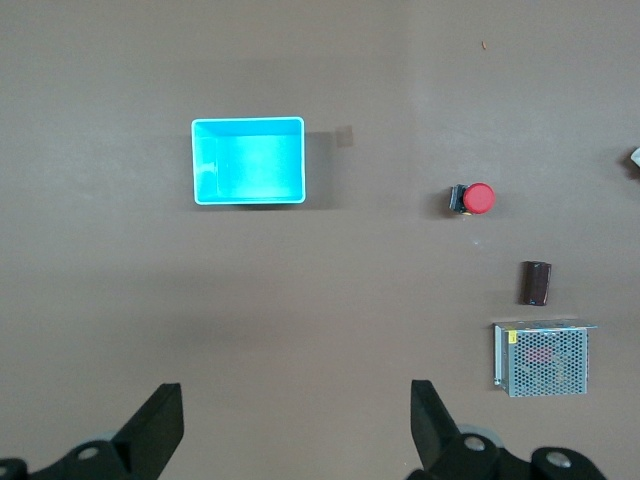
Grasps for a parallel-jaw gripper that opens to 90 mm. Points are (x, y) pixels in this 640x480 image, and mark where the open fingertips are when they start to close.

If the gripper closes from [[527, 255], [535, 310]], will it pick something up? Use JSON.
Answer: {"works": true}

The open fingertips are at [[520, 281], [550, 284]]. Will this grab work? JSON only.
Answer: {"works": true}

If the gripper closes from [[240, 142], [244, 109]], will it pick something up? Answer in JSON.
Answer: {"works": true}

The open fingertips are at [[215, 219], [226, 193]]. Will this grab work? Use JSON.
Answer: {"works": true}

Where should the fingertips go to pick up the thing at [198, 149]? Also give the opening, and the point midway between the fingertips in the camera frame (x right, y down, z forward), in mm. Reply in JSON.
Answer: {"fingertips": [[226, 108], [228, 144]], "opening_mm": 47, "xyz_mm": [-128, -158, 517]}

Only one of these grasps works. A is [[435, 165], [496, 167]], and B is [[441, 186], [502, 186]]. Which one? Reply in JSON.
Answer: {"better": "B", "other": "misses"}

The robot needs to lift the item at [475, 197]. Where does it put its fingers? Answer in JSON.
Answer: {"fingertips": [[471, 177], [471, 220]]}

